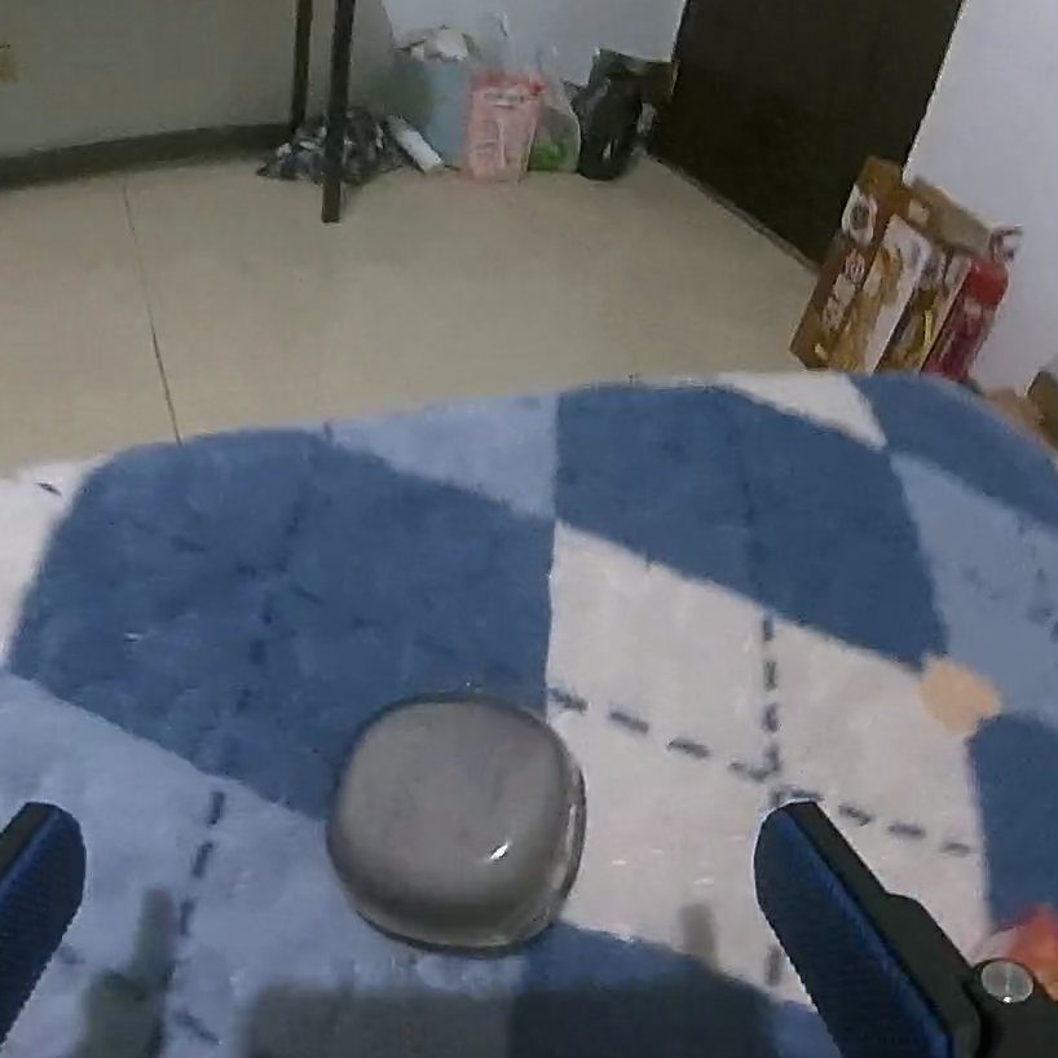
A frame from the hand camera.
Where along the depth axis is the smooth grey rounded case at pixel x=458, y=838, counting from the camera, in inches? That's 5.4in.
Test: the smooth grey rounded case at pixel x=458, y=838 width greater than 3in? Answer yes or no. No
